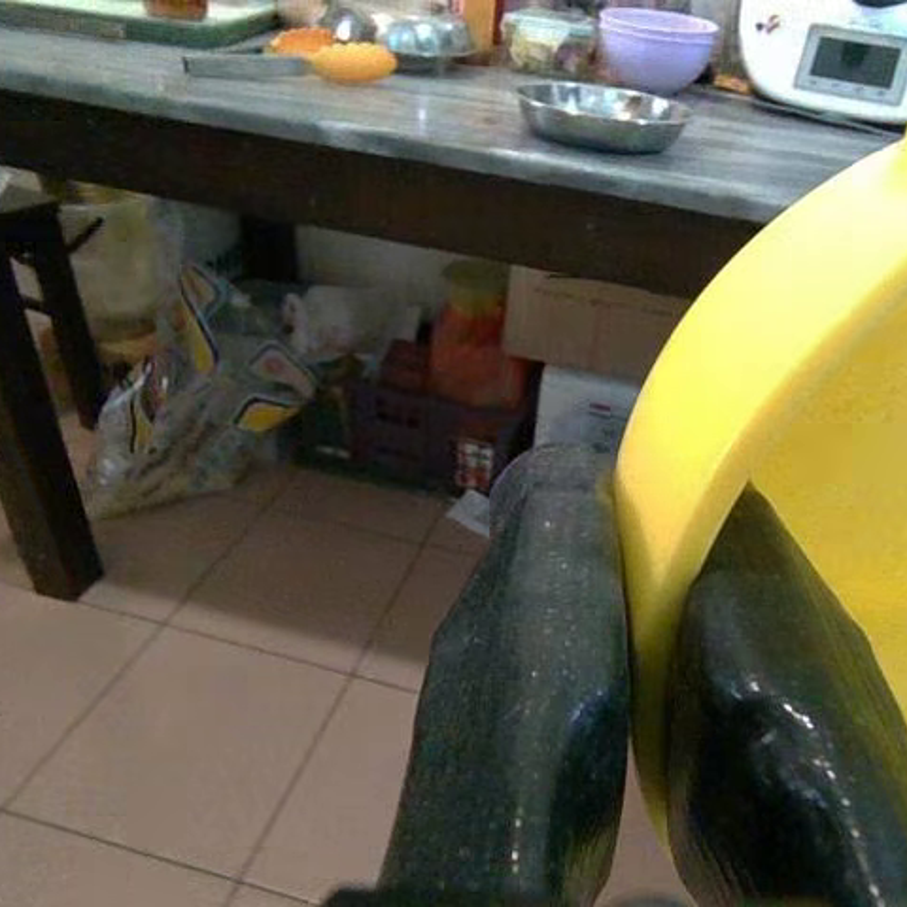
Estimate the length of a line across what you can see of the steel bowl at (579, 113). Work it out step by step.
Real size ≈ 12.9 cm
Edges: (520, 104), (680, 130)
Size in the image = √((680 - 520)² + (130 - 104)²) = 162 px
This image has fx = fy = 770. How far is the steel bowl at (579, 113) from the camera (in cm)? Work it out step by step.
Depth = focal length · real size / size in the image = 770 · 12.9 / 162 = 61.3 cm
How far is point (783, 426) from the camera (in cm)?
6.1
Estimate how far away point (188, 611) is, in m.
1.049
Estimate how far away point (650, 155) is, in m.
0.611
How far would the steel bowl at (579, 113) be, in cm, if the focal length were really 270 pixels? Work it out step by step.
Depth = focal length · real size / size in the image = 270 · 12.9 / 162 = 21.5 cm
